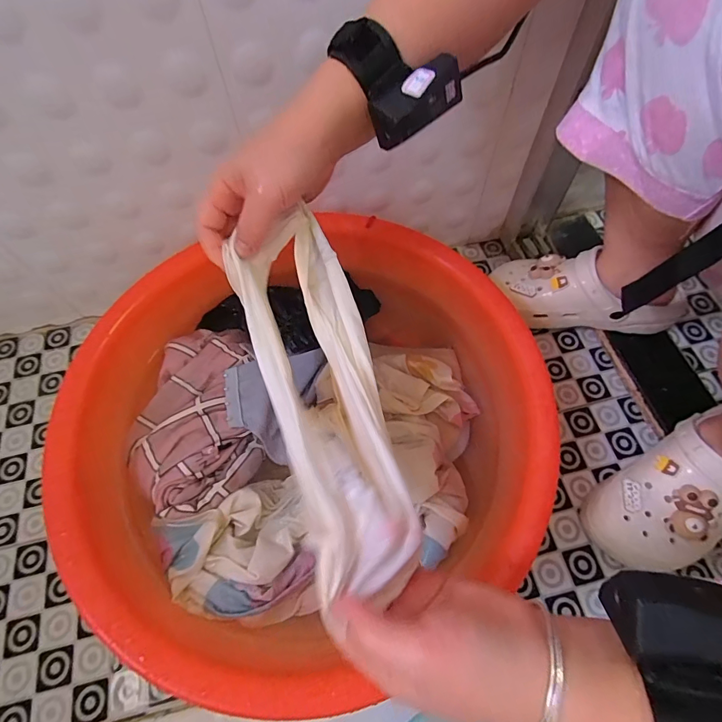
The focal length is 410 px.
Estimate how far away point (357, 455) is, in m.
0.256
